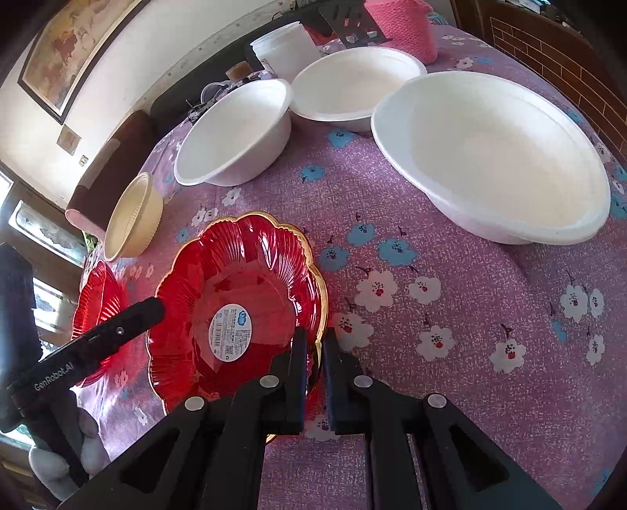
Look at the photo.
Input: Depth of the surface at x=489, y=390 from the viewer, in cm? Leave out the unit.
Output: 8.6
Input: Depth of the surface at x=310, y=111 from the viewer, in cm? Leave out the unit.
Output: 17.3
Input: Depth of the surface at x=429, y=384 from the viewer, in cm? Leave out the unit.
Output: 10.2
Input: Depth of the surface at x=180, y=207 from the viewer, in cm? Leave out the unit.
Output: 28.3
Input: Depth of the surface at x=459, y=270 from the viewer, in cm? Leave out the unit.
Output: 11.7
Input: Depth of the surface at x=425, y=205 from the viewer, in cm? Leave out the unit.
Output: 13.8
